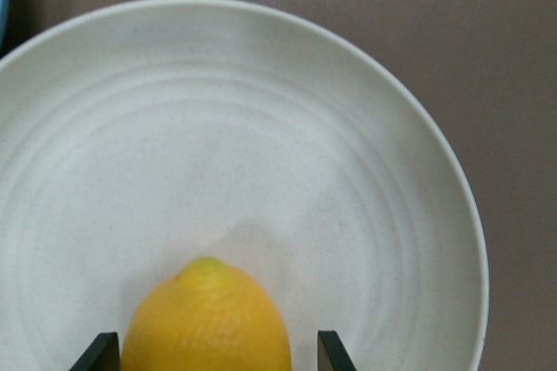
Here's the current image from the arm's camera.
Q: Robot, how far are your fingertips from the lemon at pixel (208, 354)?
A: ~0.043 meters
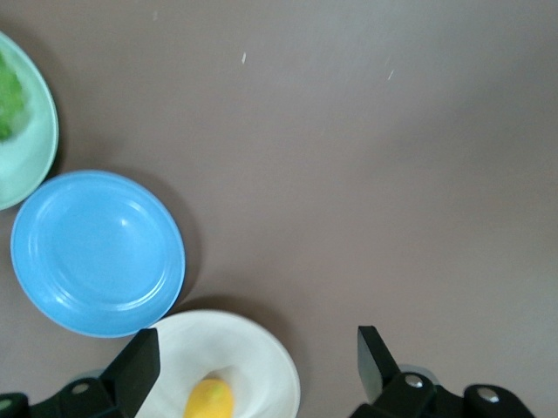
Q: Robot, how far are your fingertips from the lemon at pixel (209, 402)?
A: ~0.283 meters
